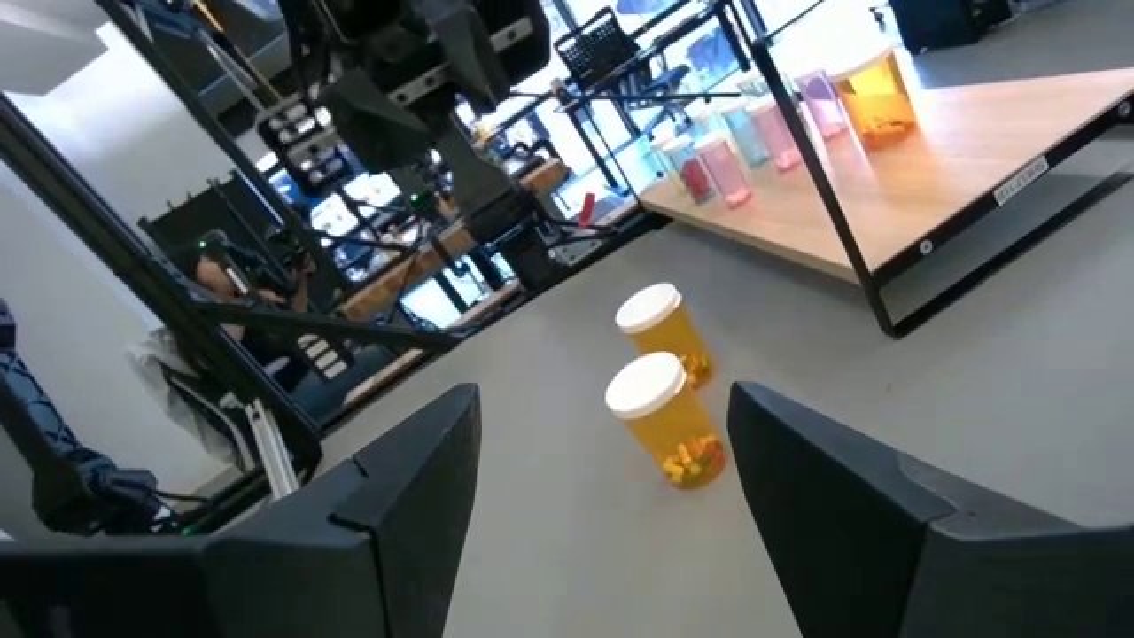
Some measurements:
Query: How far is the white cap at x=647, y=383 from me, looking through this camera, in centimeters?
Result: 31.3 centimeters from the camera.
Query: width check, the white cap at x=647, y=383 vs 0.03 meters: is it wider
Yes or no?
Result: yes
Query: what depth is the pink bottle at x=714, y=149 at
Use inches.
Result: 19.8 inches.
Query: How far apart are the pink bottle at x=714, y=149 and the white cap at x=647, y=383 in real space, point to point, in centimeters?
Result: My estimate is 27.8 centimeters.
